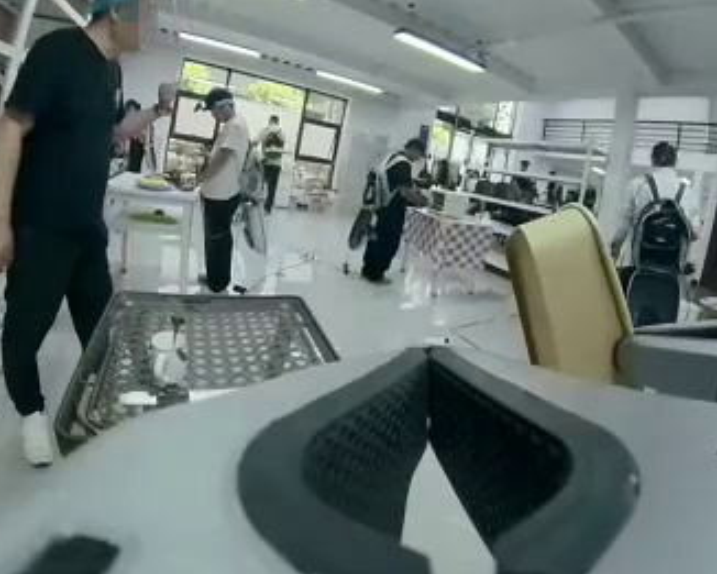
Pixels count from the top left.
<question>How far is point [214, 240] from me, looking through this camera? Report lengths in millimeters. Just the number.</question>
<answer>2322</answer>
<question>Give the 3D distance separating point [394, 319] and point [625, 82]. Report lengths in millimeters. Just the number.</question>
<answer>3734</answer>
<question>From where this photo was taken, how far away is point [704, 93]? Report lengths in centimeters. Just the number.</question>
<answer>182.5</answer>
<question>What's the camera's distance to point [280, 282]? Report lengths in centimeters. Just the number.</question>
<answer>301.2</answer>
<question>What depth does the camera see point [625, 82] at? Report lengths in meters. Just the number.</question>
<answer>2.531</answer>
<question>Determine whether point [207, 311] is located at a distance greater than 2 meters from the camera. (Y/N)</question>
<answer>N</answer>
